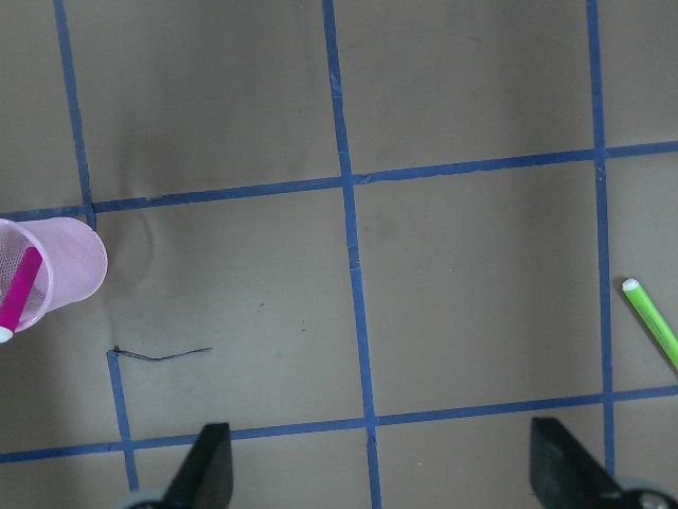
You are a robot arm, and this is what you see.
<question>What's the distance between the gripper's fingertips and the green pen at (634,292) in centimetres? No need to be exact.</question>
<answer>Distance is 40 cm.</answer>
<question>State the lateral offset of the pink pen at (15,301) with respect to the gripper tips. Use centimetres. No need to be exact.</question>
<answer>Should be 27 cm to the left.</answer>
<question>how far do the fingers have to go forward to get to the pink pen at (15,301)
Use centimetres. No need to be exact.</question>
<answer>Roughly 23 cm ahead of the tips.</answer>
